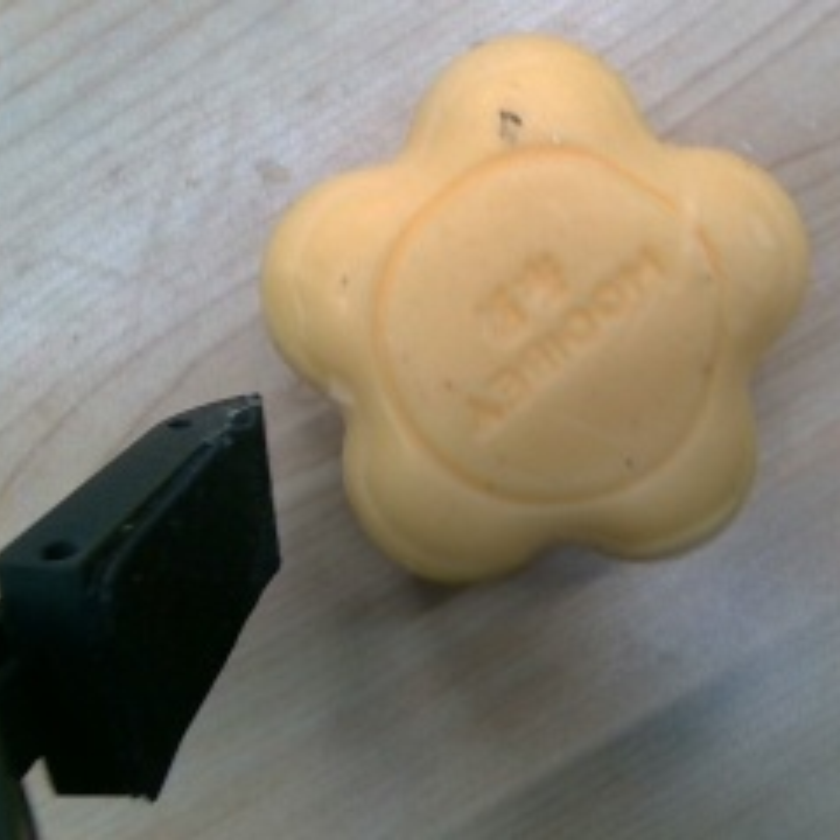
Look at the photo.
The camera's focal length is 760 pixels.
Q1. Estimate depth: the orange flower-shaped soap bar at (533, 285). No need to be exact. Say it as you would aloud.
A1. seventy-eight millimetres

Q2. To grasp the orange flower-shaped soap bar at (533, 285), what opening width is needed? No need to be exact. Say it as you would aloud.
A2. fifty-eight millimetres

